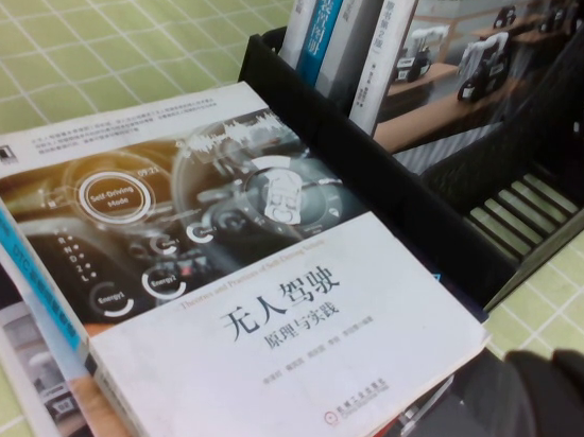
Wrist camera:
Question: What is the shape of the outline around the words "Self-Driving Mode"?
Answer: A circular ring

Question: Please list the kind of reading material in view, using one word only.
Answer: Books

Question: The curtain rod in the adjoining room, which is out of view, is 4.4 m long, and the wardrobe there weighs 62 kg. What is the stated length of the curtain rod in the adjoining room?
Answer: The curtain rod is stated to be 4.4 m long.

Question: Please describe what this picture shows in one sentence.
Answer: A book with a dashboard image and Chinese text on its cover lies beside a black rack holding several upright books, on a pale green surface with a grid of light lines.

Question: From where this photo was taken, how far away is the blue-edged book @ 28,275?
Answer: 33.9 centimeters.

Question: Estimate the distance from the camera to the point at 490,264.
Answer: 38.0 centimeters.

